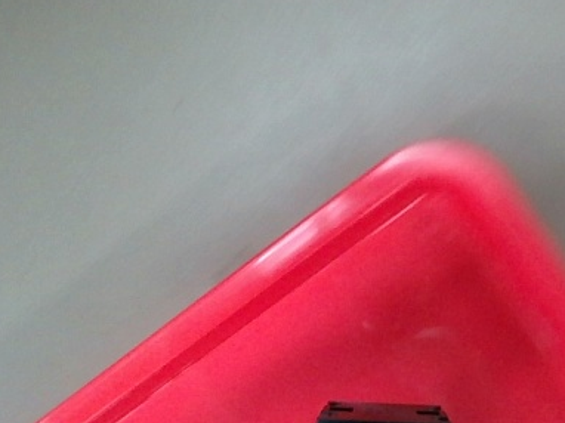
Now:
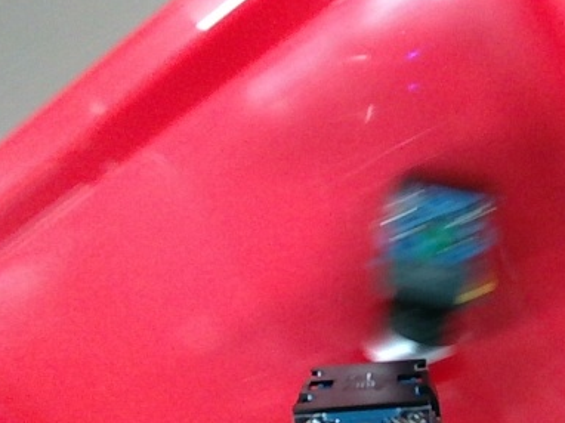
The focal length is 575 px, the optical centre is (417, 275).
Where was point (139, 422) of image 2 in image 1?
out of view
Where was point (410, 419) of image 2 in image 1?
moved
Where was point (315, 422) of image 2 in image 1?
moved
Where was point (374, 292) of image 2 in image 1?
out of view
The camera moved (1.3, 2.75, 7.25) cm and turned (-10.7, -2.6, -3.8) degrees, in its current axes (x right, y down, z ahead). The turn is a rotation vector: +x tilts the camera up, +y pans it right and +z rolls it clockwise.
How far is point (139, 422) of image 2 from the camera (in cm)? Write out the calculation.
Same point in image 1: out of view, so can't triangulate
Depth by eye ≈ 26.3 cm
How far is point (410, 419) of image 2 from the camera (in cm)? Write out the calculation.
Same point in image 1: it moved, so can't triangulate
Depth by eye ≈ 13.6 cm
